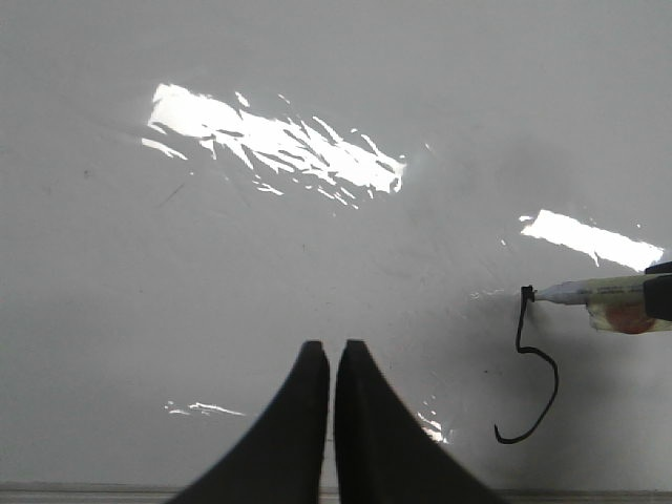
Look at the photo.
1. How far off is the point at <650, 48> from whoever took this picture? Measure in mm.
489 mm
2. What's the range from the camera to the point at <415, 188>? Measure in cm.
31.9 cm
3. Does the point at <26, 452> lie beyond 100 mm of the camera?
Yes
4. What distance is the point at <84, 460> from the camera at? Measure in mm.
209 mm
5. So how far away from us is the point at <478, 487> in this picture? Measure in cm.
6.5 cm
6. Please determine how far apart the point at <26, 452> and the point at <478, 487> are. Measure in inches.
7.9 in
